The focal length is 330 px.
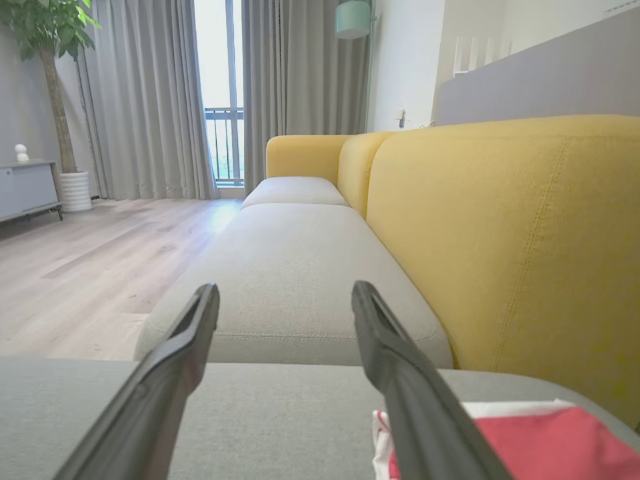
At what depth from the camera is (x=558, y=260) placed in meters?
0.465

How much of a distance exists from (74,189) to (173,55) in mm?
1634

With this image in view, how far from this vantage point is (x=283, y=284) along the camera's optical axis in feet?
2.129

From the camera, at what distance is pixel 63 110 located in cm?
274.7

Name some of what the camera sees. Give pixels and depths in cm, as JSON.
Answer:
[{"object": "potted plant", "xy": [47, 41], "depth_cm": 245.2}, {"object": "garment", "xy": [554, 446], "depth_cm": 22.8}]

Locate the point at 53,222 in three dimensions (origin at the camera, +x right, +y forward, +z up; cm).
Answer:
(-221.2, 248.0, 15.9)

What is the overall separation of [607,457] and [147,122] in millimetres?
3967

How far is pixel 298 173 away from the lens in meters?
2.699

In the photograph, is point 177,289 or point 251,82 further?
point 251,82

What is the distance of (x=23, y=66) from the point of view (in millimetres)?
2472

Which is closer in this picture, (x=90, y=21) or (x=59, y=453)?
(x=59, y=453)

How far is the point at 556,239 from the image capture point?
1.509 feet

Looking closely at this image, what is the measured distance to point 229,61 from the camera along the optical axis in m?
3.427

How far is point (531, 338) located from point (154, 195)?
12.475 ft

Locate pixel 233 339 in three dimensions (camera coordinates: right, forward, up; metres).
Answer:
(-0.142, 0.520, -0.164)

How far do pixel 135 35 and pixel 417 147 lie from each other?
349.3cm

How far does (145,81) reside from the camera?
326.0cm

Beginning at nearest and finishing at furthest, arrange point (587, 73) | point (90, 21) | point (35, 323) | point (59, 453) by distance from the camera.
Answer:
point (59, 453) → point (587, 73) → point (35, 323) → point (90, 21)
